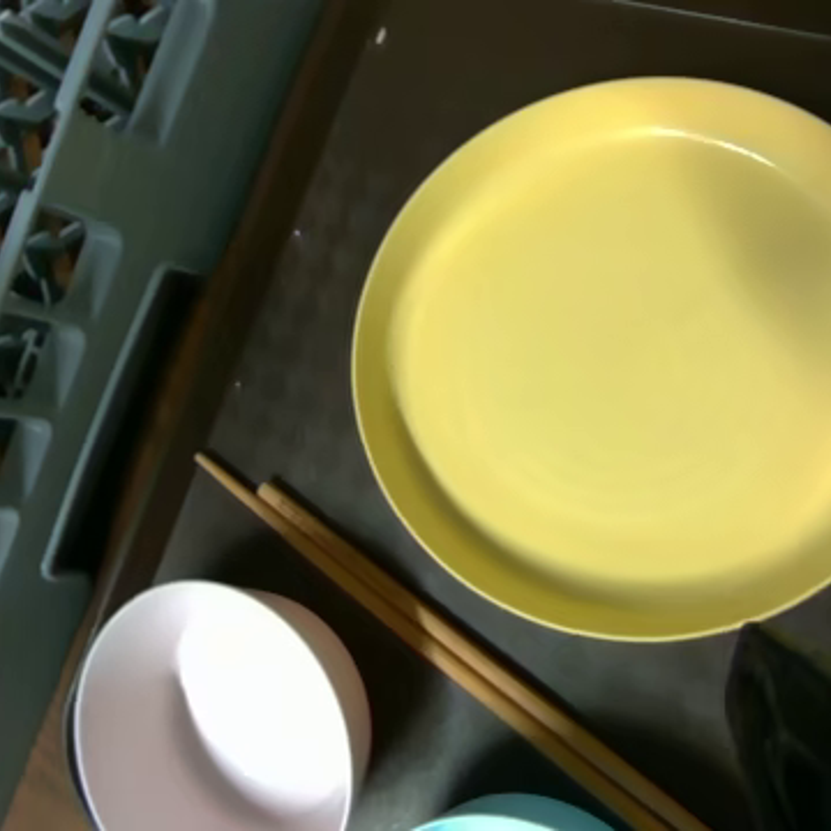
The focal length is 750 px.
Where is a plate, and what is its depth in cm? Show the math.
Location: (659, 347)
Edge pixels: (654, 77), (654, 640)
Apparent size = 640 - 77 = 563 px
Actual size: about 18.7 cm
Distance from the camera = focal length * actual size / apparent size = 750 * 18.7 / 563 = 24.9 cm
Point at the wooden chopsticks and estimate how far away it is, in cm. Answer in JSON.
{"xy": [402, 612], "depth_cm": 28.9}
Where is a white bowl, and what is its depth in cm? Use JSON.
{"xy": [222, 707], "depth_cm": 31.8}
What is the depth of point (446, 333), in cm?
29.0
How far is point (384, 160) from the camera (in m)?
0.308
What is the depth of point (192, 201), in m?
0.311
